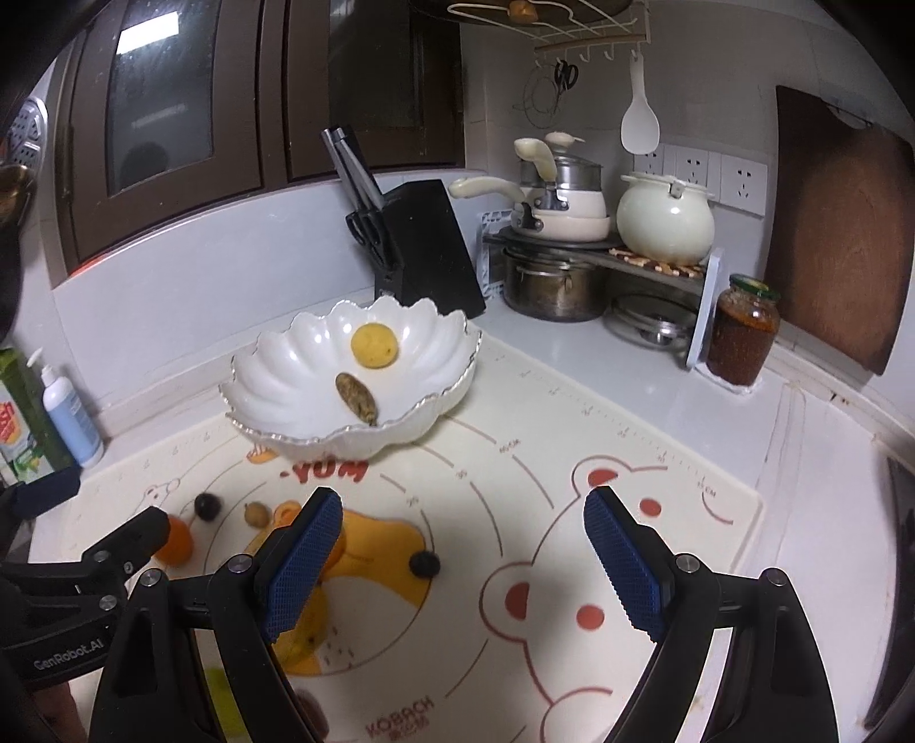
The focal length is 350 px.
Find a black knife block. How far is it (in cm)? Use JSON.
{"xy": [433, 267], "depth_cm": 48.2}
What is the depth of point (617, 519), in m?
0.088
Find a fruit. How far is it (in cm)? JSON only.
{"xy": [373, 344], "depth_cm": 41.4}
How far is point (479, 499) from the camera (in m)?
0.280
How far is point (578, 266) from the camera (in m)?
0.503
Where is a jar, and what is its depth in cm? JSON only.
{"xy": [748, 320], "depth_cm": 34.0}
